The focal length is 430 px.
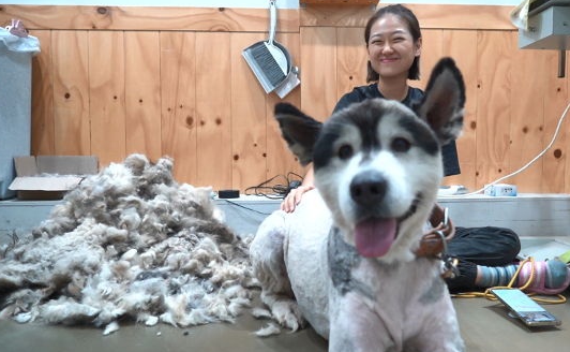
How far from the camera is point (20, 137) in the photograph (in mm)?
2722

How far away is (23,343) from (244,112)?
75.7 inches

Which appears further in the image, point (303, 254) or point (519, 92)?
point (519, 92)

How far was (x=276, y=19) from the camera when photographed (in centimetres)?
288

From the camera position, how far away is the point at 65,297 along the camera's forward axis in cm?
162

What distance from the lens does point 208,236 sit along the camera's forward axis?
2086 mm

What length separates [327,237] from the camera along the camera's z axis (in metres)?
1.15

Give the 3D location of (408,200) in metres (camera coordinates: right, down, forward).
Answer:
(0.24, 0.05, 0.80)

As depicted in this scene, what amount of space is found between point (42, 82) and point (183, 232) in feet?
5.52

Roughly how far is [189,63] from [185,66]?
1.0 inches

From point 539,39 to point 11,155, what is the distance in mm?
3029

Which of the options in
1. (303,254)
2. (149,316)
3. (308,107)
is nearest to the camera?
(303,254)

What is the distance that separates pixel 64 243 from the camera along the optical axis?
5.94 feet

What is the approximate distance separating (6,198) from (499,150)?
3197 millimetres

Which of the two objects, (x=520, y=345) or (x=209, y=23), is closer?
(x=520, y=345)

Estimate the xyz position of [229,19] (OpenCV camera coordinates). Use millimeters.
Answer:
(-367, -1040, 2872)

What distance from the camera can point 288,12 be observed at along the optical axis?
2872mm

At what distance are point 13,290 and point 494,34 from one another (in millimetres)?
3066

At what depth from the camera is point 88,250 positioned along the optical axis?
1.76 m

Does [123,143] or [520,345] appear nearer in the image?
[520,345]

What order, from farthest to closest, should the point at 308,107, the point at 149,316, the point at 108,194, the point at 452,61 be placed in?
the point at 308,107 > the point at 108,194 > the point at 149,316 > the point at 452,61

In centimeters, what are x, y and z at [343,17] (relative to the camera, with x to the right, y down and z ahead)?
(38, -103, 279)

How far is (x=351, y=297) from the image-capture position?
3.14 ft
